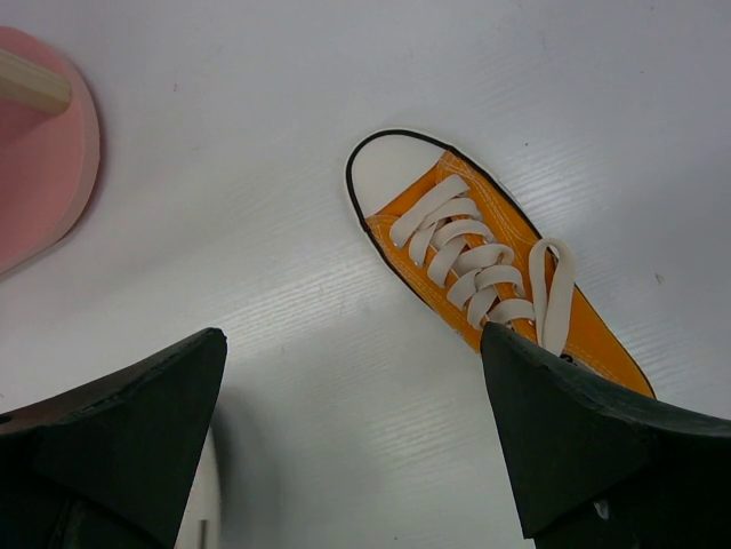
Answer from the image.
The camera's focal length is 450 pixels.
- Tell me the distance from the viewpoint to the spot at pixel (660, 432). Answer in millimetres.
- 60 mm
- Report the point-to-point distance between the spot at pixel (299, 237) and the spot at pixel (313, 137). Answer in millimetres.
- 71 mm
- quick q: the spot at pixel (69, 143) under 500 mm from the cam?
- yes
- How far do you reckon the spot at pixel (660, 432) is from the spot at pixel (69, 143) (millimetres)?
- 395 mm
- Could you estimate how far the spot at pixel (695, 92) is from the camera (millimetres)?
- 269 mm
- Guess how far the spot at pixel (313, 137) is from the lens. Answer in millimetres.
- 320 mm
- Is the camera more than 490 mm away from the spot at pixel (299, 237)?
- no
